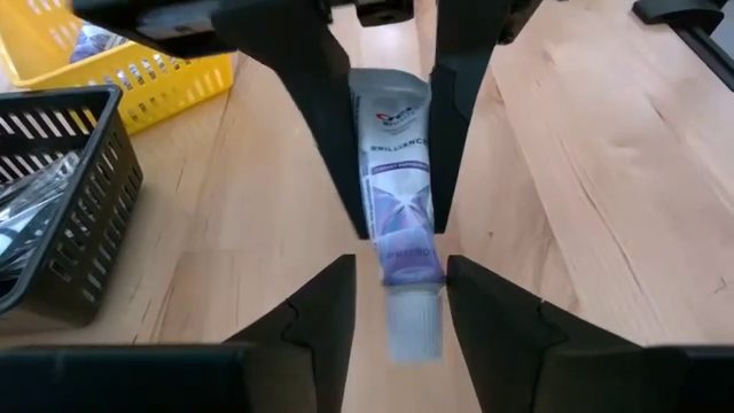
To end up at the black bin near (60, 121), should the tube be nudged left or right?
left
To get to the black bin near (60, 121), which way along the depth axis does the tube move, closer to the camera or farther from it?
farther
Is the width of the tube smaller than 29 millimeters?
yes
